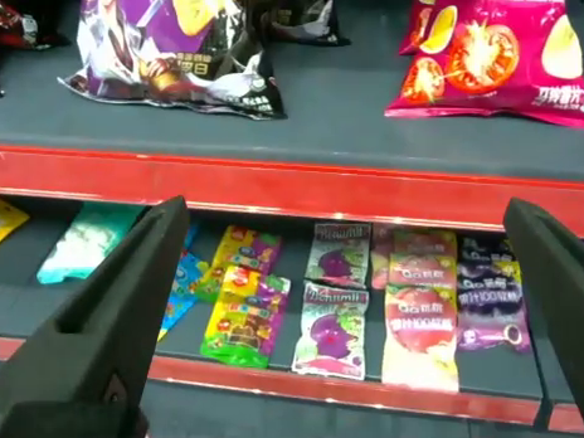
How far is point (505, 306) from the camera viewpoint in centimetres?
62.1

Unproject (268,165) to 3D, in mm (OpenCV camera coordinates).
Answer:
(-16, -38, 300)

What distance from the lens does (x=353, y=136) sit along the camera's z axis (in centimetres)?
31.0

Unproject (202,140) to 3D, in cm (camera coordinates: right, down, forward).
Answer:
(-6.9, -6.0, 32.4)

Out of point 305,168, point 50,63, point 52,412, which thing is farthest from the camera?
point 50,63

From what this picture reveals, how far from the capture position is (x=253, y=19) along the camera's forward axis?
12.47 inches

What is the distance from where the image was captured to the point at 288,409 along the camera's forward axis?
63.7cm

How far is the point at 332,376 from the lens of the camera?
1.934 ft

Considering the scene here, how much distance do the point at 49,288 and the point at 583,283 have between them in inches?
33.50

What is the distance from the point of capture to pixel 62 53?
1.477ft

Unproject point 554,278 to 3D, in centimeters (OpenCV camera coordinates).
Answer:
(6.4, 1.4, 9.5)

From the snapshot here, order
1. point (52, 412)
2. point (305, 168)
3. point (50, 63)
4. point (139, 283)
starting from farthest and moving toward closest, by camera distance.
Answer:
point (50, 63), point (305, 168), point (139, 283), point (52, 412)

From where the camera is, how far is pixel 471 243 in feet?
2.33

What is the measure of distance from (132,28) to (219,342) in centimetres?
45.9

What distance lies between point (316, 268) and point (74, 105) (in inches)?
17.54

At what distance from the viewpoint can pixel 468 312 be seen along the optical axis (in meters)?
0.63

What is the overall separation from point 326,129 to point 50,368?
27.5cm

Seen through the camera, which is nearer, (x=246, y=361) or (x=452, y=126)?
(x=452, y=126)

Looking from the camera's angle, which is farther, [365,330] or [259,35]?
[365,330]

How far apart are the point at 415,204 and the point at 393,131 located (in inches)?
2.54

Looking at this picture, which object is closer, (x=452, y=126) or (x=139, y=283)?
(x=139, y=283)

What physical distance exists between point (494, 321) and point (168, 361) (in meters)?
0.51

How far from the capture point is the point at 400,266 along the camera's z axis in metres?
0.69
